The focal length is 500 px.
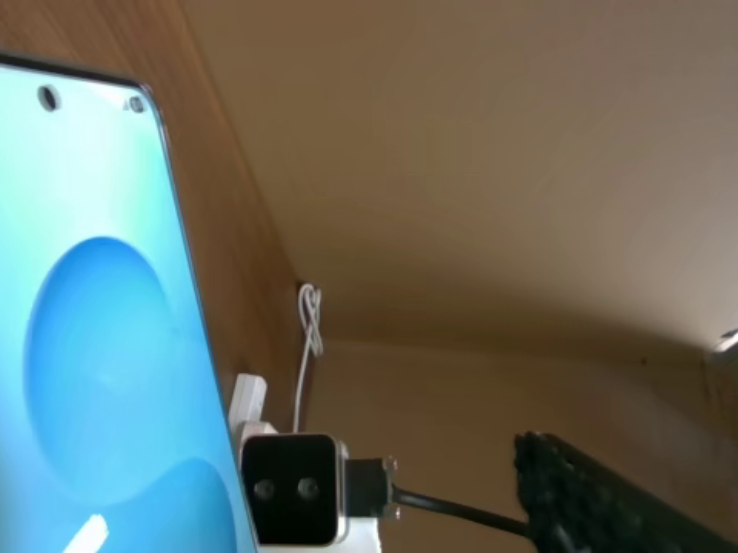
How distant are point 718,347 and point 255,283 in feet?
2.65

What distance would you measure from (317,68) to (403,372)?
2.128 ft

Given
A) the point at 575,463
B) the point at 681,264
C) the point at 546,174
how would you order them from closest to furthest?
the point at 575,463 → the point at 546,174 → the point at 681,264

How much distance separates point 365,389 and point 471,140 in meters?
0.58

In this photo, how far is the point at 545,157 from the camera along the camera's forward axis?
20.62 inches

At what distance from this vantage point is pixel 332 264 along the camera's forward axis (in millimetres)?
748

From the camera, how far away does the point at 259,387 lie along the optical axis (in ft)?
1.89

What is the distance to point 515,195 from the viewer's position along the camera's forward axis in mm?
581

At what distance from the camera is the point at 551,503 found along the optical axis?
9.5 cm

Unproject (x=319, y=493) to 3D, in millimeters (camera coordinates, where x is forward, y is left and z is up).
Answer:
(196, 20, -86)

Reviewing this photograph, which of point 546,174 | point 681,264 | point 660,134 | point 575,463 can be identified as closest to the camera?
point 575,463

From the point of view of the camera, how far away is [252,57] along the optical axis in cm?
43.6

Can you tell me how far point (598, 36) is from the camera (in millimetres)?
399

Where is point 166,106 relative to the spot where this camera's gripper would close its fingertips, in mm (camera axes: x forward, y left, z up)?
(287, 151, 168)

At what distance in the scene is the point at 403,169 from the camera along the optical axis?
1.824 ft

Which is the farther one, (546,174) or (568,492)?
(546,174)

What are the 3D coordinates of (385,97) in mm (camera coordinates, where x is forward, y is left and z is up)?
(468, -14, 167)

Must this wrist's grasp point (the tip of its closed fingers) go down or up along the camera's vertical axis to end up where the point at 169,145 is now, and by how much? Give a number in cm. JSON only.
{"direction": "up", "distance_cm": 14.0}

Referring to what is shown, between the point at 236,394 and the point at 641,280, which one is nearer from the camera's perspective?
the point at 236,394

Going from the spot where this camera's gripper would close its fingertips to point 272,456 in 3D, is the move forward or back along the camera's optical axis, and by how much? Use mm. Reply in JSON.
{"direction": "forward", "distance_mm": 108}

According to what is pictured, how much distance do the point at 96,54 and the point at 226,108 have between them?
19.9 cm

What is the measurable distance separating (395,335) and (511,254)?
33.2cm

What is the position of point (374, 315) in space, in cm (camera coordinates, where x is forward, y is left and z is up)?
(88.8, -0.7, -6.9)

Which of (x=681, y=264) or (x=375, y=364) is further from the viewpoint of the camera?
(x=375, y=364)

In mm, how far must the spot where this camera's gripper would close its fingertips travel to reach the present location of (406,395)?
874

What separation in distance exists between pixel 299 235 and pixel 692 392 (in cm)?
76.4

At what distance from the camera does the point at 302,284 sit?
32.22 inches
